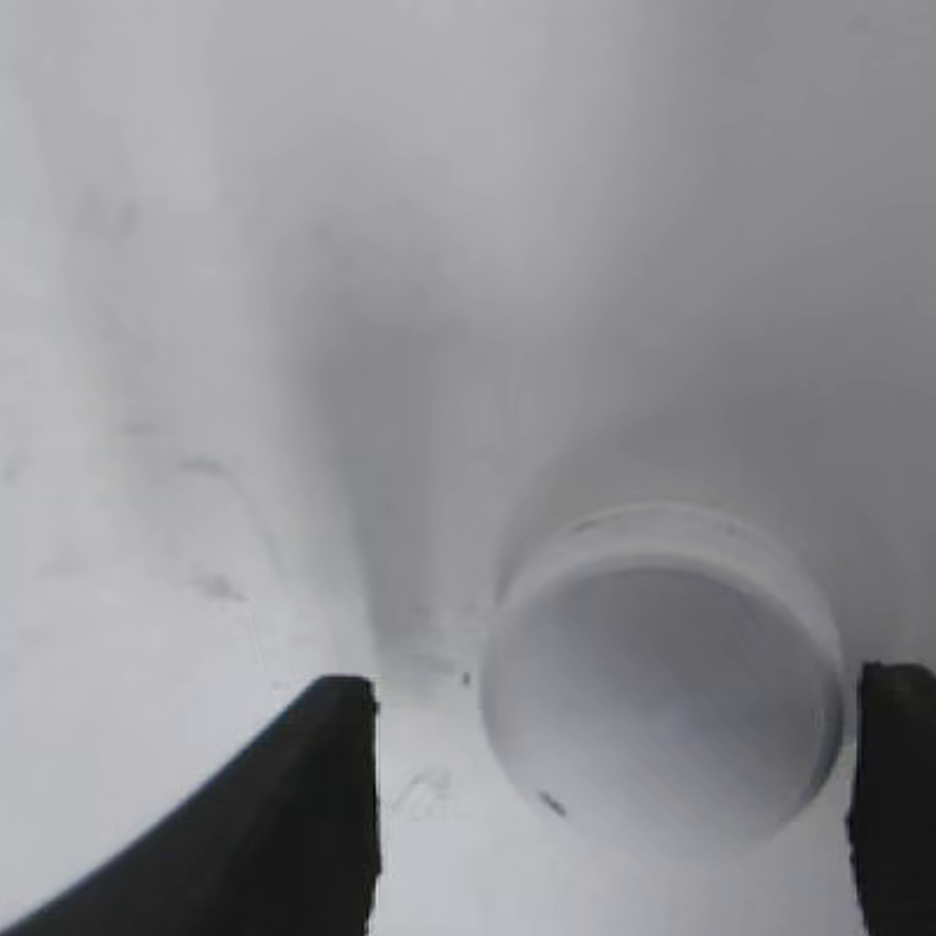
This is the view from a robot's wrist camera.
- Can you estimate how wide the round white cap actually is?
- About 36mm.
